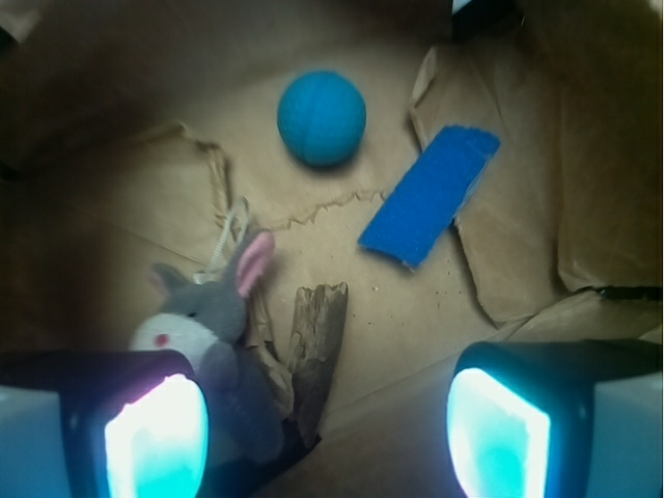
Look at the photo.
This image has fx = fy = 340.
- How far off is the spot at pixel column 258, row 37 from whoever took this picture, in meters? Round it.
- Around 0.16 m.
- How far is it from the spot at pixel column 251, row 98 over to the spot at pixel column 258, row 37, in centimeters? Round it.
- Around 3 cm.
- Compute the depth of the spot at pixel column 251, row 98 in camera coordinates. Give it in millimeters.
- Around 171 mm.
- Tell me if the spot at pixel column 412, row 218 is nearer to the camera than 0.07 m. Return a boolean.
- False
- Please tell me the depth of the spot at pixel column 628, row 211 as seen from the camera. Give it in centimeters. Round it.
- Around 12 cm.
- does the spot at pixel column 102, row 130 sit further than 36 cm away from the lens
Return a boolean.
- False
